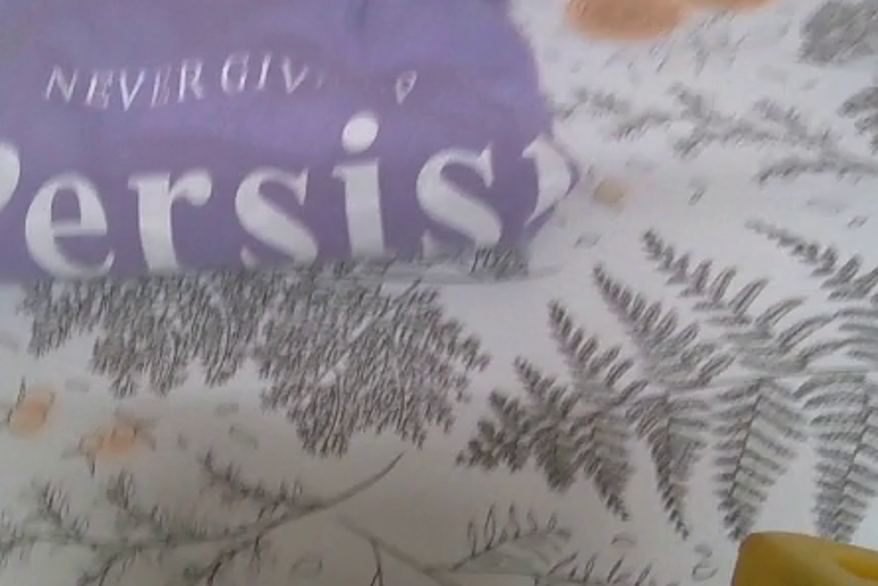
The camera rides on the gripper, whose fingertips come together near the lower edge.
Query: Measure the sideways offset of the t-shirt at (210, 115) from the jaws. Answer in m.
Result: 0.038 metres left
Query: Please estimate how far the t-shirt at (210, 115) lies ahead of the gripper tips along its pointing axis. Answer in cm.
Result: 15.2 centimetres
